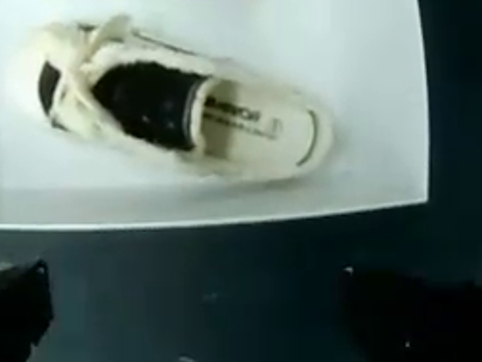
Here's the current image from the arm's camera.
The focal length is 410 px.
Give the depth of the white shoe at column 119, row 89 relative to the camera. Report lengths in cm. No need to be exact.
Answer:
Approximately 28 cm.
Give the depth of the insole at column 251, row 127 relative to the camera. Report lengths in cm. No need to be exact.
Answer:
Approximately 32 cm.
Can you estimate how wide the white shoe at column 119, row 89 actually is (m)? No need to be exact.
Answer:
Approximately 0.07 m.
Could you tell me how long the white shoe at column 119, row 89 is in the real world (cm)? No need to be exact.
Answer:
Approximately 24 cm.
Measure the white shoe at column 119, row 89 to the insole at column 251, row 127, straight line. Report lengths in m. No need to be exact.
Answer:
Approximately 0.11 m.
